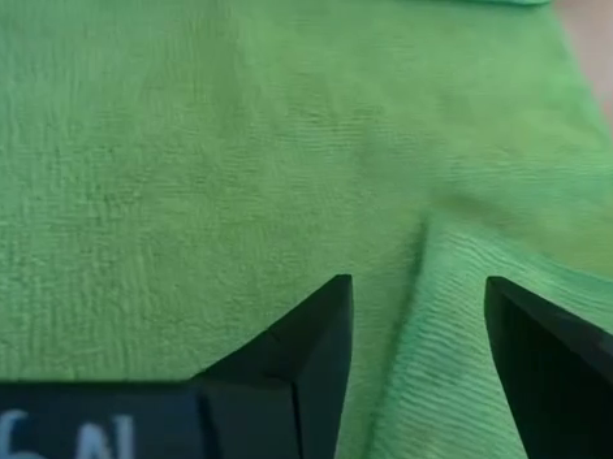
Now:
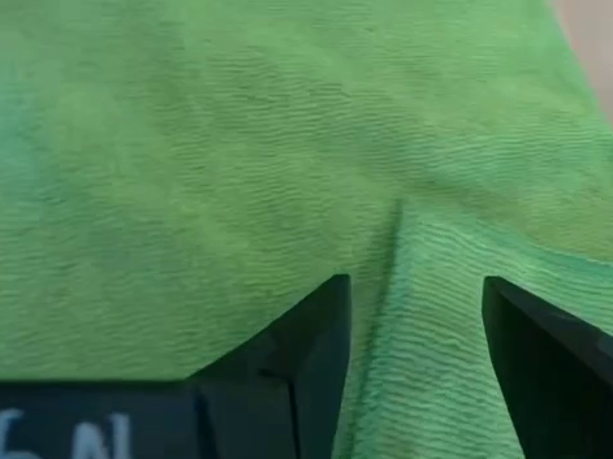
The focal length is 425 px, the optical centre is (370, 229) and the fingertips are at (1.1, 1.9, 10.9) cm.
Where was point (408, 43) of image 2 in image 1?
[443, 74]
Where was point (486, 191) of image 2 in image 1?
[507, 212]
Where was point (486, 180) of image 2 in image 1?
[507, 202]
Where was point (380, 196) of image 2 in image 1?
[411, 209]
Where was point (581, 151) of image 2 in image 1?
[595, 181]
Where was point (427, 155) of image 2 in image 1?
[455, 174]
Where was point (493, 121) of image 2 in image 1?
[515, 148]
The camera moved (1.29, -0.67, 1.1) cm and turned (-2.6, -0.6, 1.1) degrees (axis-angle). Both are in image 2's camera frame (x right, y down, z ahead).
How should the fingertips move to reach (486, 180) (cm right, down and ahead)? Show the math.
In image 1: (507, 202)
Lens distortion: small
Corrected for the turn = (507, 202) rotated by (2.6, 0.6, -1.1) degrees = (512, 180)
Parallax in x = 512 - 486 = 26 px
Pixels from centre = 512 - 370 = 142 px
Depth = (focal length * move right - pixels from centre * move ahead) / parallax = (425 * 1.29 - 142 * 1.1) / 26 = (548.25 - 156.2) / 26 = 392.05 / 26 = 15.1 cm
Right of the camera = (x - centre x) * depth / focal length = (486 - 370) * 15.1 / 425 = 4.1 cm
Down from the camera = (y - centre y) * depth / focal length = (180 - 229) * 15.1 / 425 = -1.7 cm
From the fingertips = (right, down, depth) - fingertips = (4.1, -1.7, 15.1) - (1.1, 1.9, 10.9) = (3.0, -3.6, 4.2) cm
Between the fingers? no
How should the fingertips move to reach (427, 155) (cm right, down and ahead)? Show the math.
In image 1: (455, 174)
Lens distortion: small
Corrected for the turn = (455, 174) rotated by (2.6, 0.6, -1.1) degrees = (459, 152)
Parallax in x = 459 - 427 = 32 px
Pixels from centre = 459 - 370 = 89 px
Depth = (focal length * move right - pixels from centre * move ahead) / parallax = (425 * 1.29 - 89 * 1.1) / 32 = (548.25 - 97.9) / 32 = 450.35 / 32 = 14.1 cm
Right of the camera = (x - centre x) * depth / focal length = (427 - 370) * 14.1 / 425 = 1.9 cm
Down from the camera = (y - centre y) * depth / focal length = (155 - 229) * 14.1 / 425 = -2.5 cm
From the fingertips = (right, down, depth) - fingertips = (1.9, -2.5, 14.1) - (1.1, 1.9, 10.9) = (0.8, -4.4, 3.2) cm
Between the fingers? no
